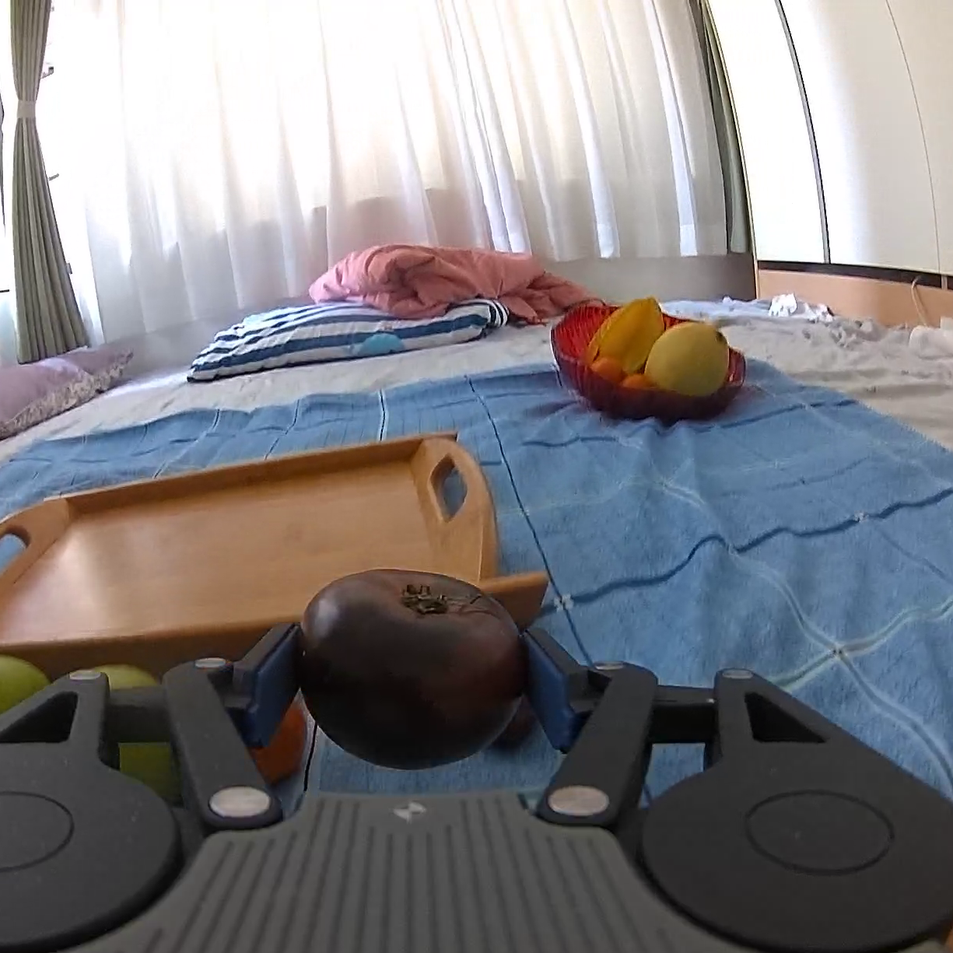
Quick one: the dark fruit seen at (411, 661) or the red bowl, which is farther out from the camera? The red bowl
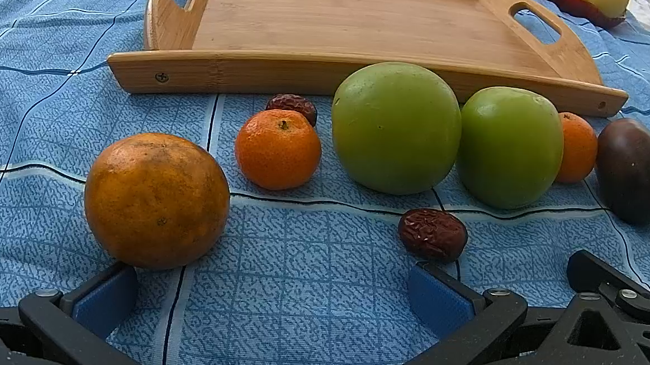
Quick one: the wooden tray or the small brown date seen at (433, 235), which is farther out from the camera? The wooden tray
